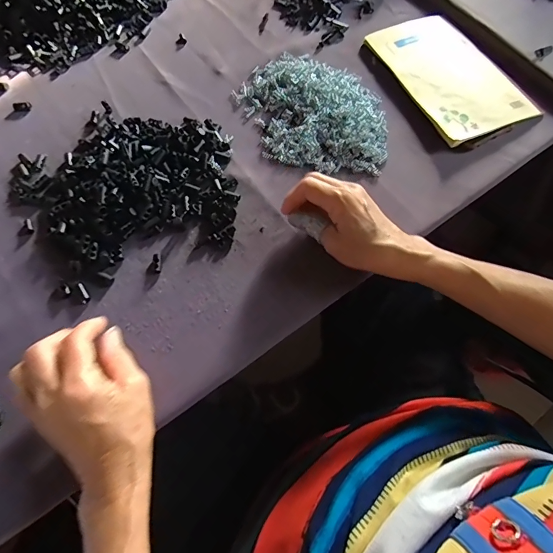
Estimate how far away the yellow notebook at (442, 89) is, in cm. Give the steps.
Opposite edges: (364, 39), (541, 114)
Actual size ≈ 24.6 cm
Size in the image = √((541 − 364)² + (114 − 39)²) = 192 px
Focal length ≈ 390 px
Distance from the camera = focal length × actual size / size in the image = 390 × 24.6 / 192 = 50.0 cm
